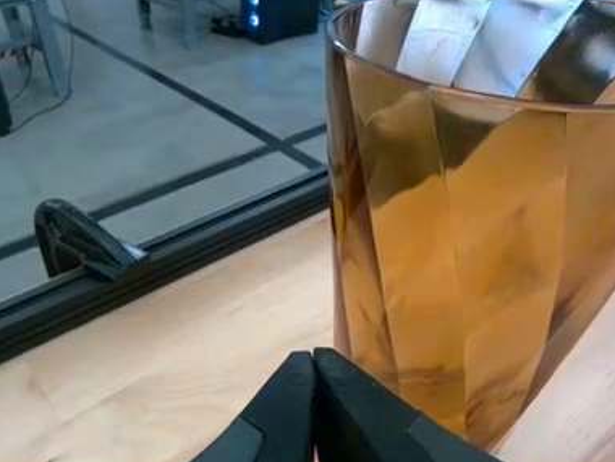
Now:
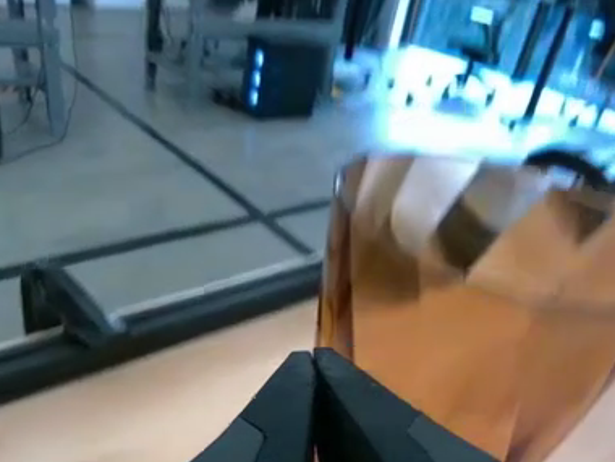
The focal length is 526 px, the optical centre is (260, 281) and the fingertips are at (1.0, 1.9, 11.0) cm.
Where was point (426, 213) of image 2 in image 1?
[437, 54]
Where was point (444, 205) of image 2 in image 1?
[459, 38]
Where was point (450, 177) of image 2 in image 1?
[467, 8]
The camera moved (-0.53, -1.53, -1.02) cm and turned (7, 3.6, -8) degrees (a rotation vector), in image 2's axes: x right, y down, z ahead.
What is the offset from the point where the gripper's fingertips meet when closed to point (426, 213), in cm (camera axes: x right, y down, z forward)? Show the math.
Match in image 1: (437, 54)
Lens distortion: small
Without the rotation = (437, 54) rotated by (-7, -3.6, 8) degrees = (418, 153)
Parallax in y = 153 - 213 = -60 px
Pixels from centre = 153 - 281 = -128 px
Depth = (focal length * move down - pixels from centre * move ahead) / parallax = (526 * (-1.53) - (-128) * (-1.02)) / (-60) = (-804.78 - 130.56) / (-60) = -935.34 / (-60) = 15.6 cm
Right of the camera = (x - centre x) * depth / focal length = (426 - 260) * 15.6 / 526 = 4.9 cm
Down from the camera = (y - centre y) * depth / focal length = (213 - 281) * 15.6 / 526 = -2.0 cm
Offset = (right, down, depth) - fingertips = (4.9, -2.0, 15.6) - (1.0, 1.9, 11.0) = (3.9, -3.9, 4.6) cm
Between the fingers? no
